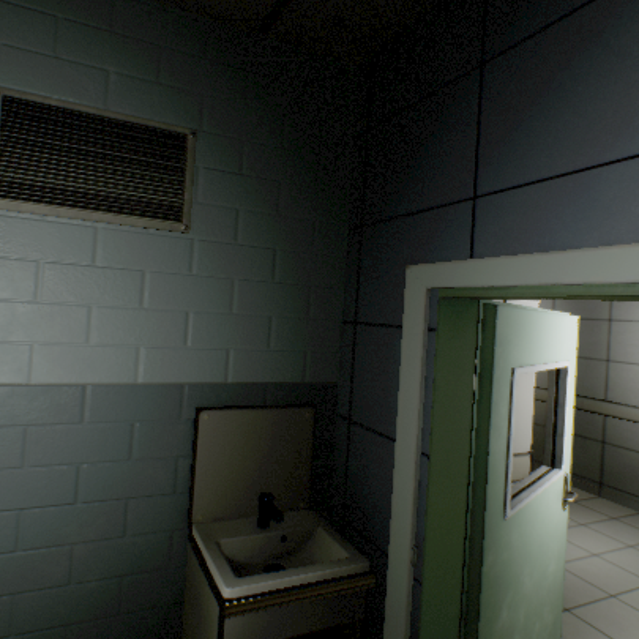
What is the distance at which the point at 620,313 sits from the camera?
585cm

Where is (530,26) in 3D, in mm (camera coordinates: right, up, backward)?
(689, 955, -1593)

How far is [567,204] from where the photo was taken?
4.74 feet

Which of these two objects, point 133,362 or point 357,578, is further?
point 133,362

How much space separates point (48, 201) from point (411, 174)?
1506 millimetres

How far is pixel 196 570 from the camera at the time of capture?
2.18 meters

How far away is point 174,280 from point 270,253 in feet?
1.57

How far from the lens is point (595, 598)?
3.73 meters

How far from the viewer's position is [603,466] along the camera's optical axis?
5974 mm

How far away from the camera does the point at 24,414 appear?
6.79ft

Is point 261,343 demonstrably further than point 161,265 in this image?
Yes

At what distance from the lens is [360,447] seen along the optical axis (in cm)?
243

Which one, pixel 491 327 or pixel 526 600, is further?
pixel 526 600

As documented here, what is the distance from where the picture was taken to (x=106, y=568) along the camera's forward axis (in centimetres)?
223

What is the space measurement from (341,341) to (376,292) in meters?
0.41

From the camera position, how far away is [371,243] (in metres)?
2.43

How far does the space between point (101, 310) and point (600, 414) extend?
5855 millimetres

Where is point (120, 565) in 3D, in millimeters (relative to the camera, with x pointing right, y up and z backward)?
(-858, -1063, -2249)

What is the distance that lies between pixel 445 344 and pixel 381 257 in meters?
0.58

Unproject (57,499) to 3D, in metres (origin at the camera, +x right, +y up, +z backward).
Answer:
(-1.07, -0.74, -2.13)

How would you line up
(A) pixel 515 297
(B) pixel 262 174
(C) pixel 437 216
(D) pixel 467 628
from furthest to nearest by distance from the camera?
1. (B) pixel 262 174
2. (D) pixel 467 628
3. (C) pixel 437 216
4. (A) pixel 515 297

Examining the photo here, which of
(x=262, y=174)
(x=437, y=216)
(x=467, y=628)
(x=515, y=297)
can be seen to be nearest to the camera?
(x=515, y=297)

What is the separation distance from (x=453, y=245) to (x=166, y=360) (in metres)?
1.34
